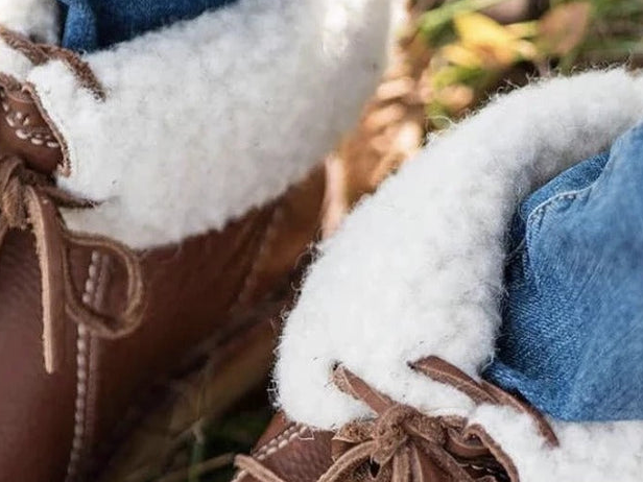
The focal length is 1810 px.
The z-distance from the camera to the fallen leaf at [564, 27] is 71.4 cm.
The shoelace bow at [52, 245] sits 52.3 cm from the camera.
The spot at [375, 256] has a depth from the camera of 48.7 cm.
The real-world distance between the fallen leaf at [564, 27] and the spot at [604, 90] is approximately 22.6 cm.
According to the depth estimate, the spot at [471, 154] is 48.8 cm from the camera.
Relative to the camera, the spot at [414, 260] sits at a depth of 47.6 cm.
